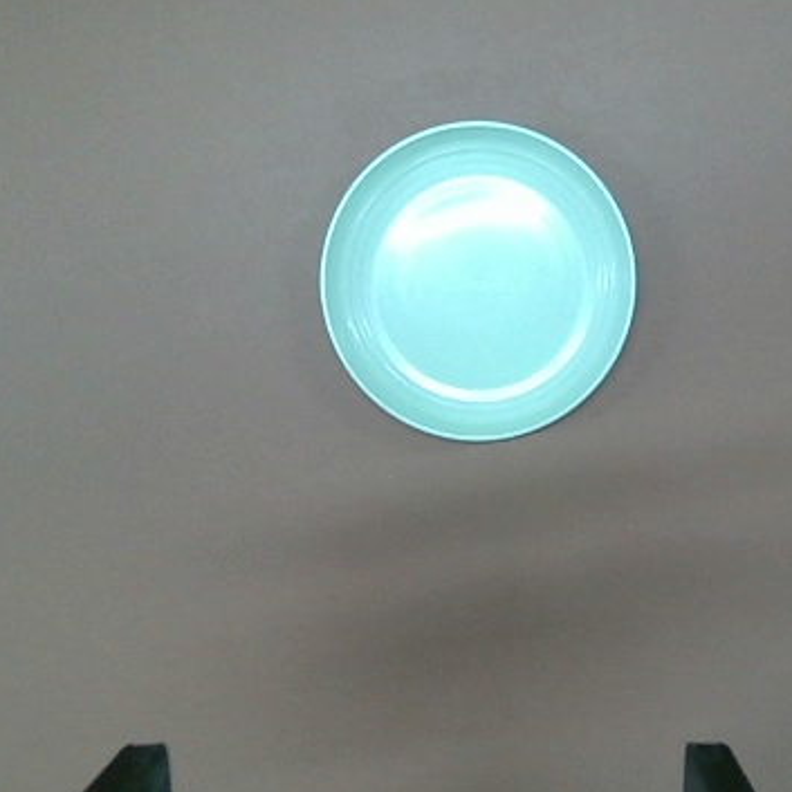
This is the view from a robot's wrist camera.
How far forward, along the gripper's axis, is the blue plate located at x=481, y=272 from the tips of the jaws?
16.2 inches ahead.
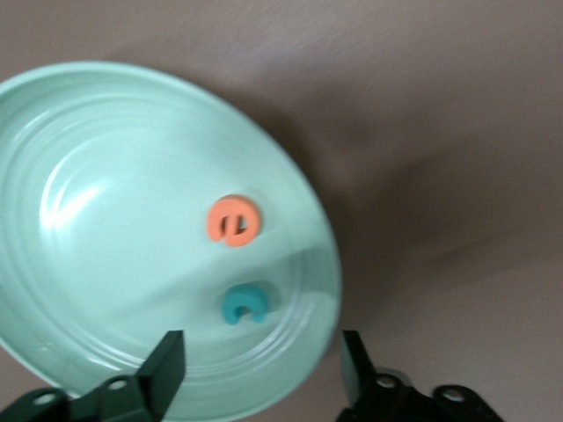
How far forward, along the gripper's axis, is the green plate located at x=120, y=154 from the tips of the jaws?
0.3 inches ahead.
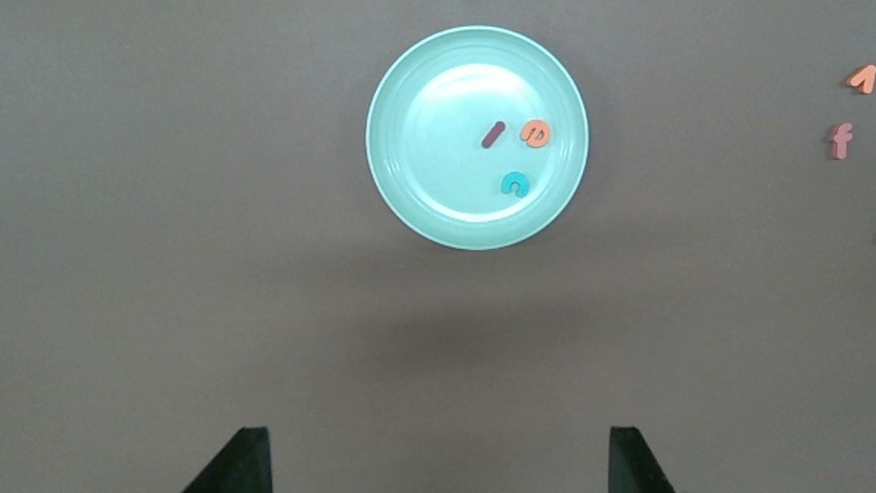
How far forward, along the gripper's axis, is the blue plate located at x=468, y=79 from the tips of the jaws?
14.6 inches ahead.
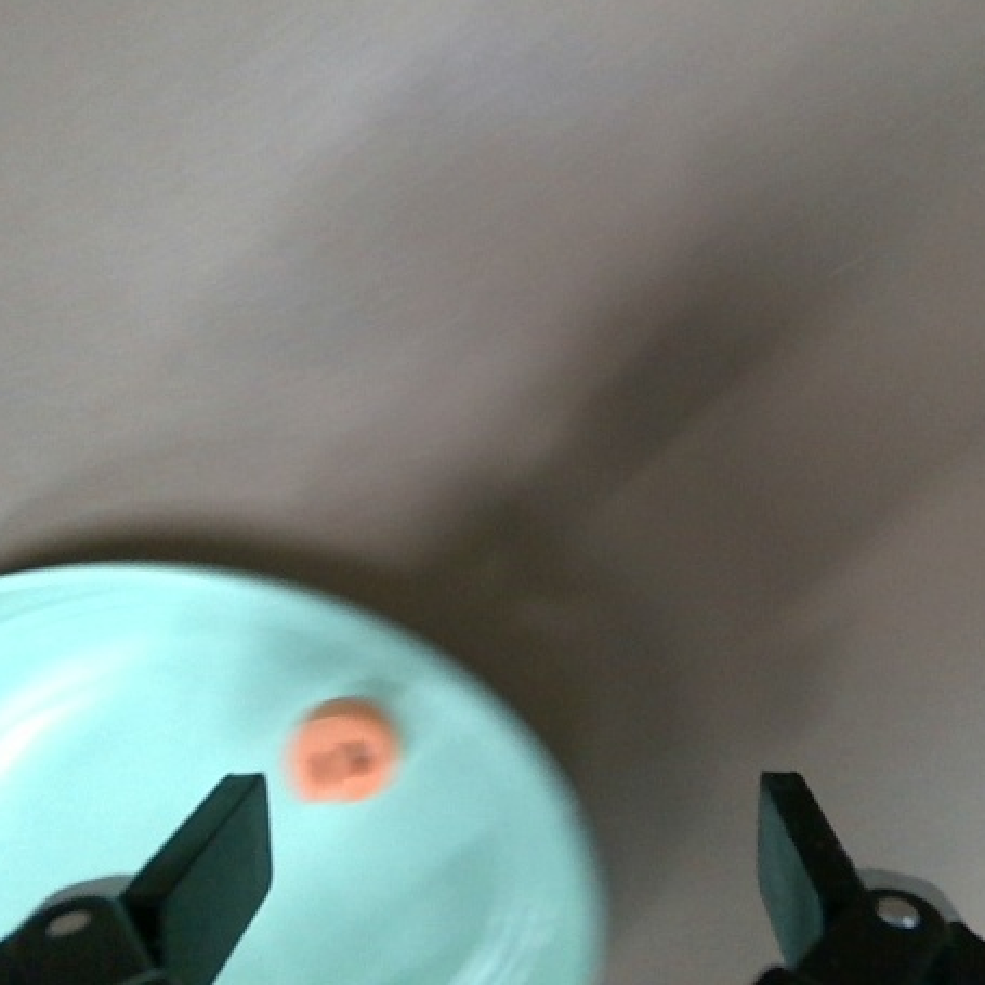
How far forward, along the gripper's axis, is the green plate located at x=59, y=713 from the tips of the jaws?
1.3 inches ahead.
